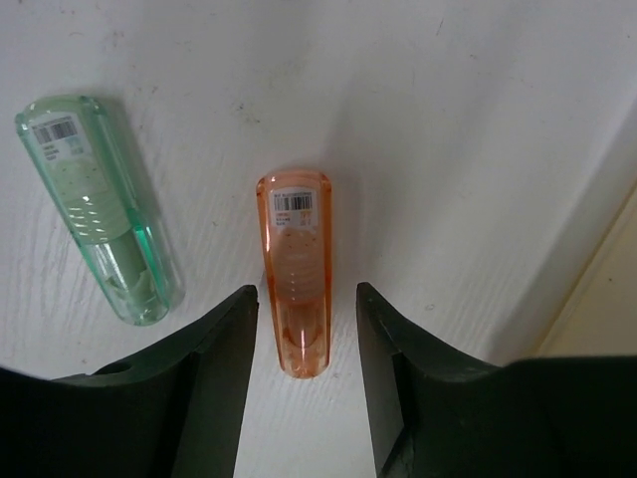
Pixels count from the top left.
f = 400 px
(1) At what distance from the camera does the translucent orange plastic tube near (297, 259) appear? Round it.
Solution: ~14 cm
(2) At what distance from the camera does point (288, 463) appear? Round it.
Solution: ~19 cm
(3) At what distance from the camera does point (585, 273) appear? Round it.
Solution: ~17 cm
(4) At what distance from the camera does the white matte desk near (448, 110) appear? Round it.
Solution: ~14 cm
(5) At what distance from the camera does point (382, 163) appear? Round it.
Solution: ~15 cm
